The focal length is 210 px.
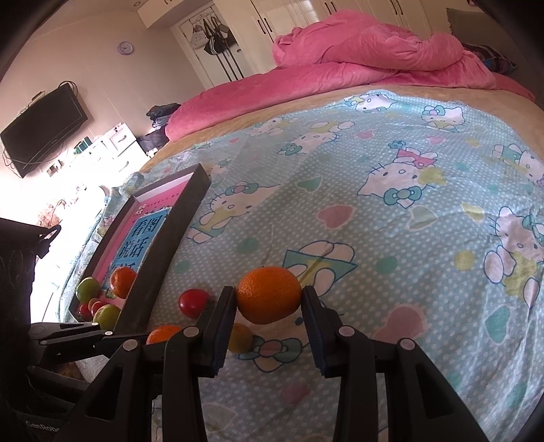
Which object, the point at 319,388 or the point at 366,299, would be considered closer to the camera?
the point at 319,388

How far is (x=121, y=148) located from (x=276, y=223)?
64.38 inches

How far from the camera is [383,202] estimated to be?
176mm

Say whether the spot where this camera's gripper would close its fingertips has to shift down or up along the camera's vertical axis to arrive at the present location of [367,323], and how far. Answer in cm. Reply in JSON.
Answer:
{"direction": "down", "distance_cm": 2.0}

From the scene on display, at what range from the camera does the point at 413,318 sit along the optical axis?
0.103m

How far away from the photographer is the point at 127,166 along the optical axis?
4.111ft

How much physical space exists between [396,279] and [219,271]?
0.158 m

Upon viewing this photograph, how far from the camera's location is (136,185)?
0.531m

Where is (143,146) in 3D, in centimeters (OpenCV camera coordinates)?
(-105.8, -77.1, 140.2)

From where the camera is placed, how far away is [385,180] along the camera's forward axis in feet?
0.632

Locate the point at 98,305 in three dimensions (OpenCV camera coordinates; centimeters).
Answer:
(-22.8, 9.0, 19.8)

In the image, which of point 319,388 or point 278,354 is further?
point 278,354

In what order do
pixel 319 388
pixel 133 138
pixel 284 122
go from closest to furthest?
pixel 319 388 < pixel 284 122 < pixel 133 138

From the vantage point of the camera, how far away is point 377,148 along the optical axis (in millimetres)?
232

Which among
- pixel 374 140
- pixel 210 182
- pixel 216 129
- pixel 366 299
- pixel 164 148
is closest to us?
pixel 366 299

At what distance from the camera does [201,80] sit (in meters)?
2.523

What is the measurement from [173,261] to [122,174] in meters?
1.468

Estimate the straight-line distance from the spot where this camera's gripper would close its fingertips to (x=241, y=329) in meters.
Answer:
0.041

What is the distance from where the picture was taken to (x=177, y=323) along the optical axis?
179 millimetres

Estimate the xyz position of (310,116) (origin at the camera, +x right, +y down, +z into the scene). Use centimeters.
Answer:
(8.7, -25.7, 38.1)

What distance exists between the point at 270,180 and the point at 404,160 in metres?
0.175

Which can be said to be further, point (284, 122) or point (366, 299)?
point (284, 122)

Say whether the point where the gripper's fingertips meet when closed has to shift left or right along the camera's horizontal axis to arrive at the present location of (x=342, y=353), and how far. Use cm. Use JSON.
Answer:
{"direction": "right", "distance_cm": 2.7}

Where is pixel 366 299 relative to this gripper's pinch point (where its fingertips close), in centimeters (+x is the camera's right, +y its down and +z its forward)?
(6.6, 0.6, 0.1)

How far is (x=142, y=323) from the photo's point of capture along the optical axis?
18.9 cm

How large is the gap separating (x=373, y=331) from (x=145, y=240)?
0.323 m

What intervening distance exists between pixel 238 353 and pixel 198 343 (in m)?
0.078
